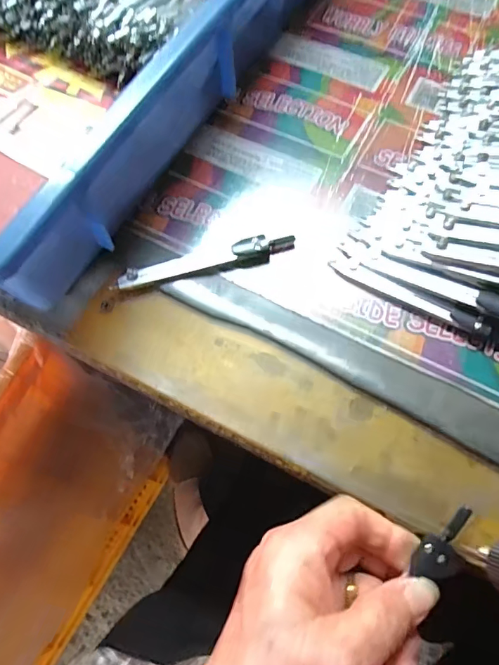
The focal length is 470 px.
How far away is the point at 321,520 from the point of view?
211mm

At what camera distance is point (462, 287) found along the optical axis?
26.7cm

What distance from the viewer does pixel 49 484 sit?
540 mm

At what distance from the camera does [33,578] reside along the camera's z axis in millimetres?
560

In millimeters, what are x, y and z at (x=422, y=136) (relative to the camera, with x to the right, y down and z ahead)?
(122, -137, 330)

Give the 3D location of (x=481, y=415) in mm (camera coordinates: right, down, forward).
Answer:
(121, 44, 246)

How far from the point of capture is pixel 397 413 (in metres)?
0.253

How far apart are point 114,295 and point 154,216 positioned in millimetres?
63

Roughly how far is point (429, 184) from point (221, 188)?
13.6 cm

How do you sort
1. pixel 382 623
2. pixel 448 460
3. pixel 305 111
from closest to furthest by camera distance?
pixel 382 623 → pixel 448 460 → pixel 305 111

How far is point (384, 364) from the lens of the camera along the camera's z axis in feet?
0.861

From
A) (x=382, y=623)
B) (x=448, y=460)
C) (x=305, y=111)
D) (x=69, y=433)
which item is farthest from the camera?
(x=69, y=433)

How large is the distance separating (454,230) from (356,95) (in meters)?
0.147

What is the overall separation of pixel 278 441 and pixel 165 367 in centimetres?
7.8

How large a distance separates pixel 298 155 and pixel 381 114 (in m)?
0.072

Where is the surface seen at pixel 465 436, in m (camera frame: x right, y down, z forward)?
(0.112, 0.054, 0.243)

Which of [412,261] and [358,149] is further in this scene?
[358,149]

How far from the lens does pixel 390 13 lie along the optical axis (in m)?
0.386

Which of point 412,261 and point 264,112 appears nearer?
point 412,261

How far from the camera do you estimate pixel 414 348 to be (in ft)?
0.883

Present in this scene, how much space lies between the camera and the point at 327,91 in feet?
1.161

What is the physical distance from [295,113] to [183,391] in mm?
223

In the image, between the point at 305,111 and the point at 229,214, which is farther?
the point at 305,111
